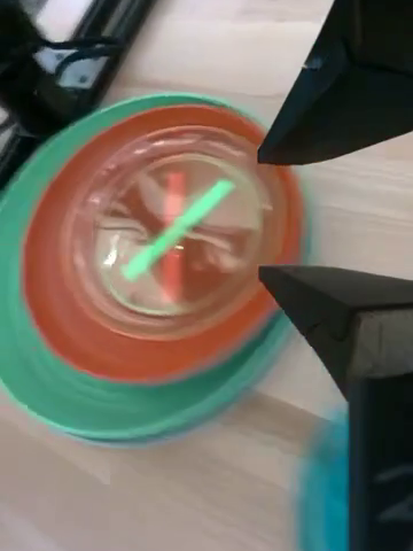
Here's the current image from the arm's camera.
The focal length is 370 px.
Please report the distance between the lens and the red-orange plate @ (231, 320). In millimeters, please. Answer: roughly 207 millimeters
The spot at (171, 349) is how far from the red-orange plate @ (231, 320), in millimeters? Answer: roughly 37 millimeters
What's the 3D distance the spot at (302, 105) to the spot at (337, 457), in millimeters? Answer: roughly 201 millimeters
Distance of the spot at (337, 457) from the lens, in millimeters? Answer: roughly 212 millimeters
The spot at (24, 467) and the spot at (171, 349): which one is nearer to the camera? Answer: the spot at (171, 349)
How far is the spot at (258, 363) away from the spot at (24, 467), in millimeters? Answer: roughly 189 millimeters
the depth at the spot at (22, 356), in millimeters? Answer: roughly 233 millimeters
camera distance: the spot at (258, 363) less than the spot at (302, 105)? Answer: no
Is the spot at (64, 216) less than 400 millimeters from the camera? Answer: yes
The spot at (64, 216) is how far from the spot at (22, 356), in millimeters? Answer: roughly 98 millimeters
